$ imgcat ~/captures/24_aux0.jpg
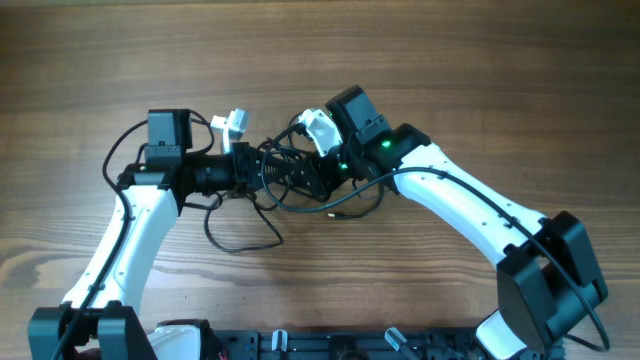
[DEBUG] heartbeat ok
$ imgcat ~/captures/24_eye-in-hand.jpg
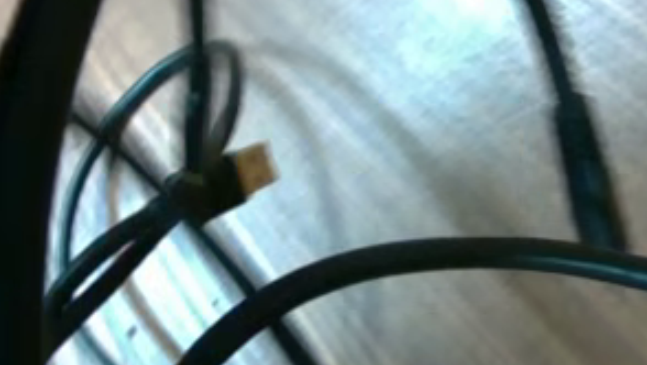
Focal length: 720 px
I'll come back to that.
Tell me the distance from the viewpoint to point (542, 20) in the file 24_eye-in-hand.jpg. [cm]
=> 21.3cm
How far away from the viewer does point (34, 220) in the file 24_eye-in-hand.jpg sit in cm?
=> 6.8cm
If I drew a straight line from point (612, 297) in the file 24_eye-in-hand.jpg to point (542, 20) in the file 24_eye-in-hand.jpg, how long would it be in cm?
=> 8.5cm
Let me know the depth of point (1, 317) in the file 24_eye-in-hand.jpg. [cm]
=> 6.5cm
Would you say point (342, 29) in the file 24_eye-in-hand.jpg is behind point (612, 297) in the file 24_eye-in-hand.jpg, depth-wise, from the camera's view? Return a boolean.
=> True
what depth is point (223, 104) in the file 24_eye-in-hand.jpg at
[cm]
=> 27.4cm
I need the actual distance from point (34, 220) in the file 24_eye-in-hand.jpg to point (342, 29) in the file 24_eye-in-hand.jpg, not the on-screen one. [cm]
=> 19.4cm
